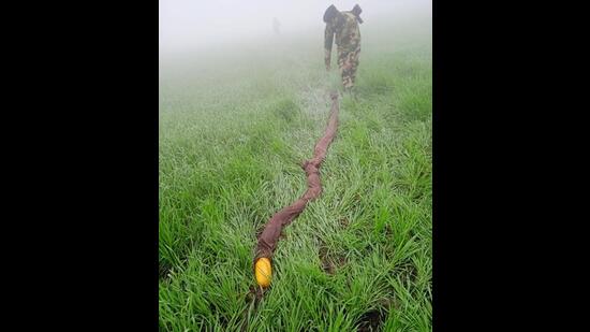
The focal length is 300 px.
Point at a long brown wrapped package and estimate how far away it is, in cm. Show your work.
Position in the image: (308, 196)
Endpoints: (254, 262), (336, 95)
Size in pixels = sqrt((336 - 254)^2 + (262 - 95)^2) = 186 px
True size ≈ 191.7 cm
Distance = focal length * true size / size in pixels = 300 * 191.7 / 186 = 309.2 cm
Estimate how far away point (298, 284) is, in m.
2.506
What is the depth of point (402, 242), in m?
2.770
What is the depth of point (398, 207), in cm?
305.3
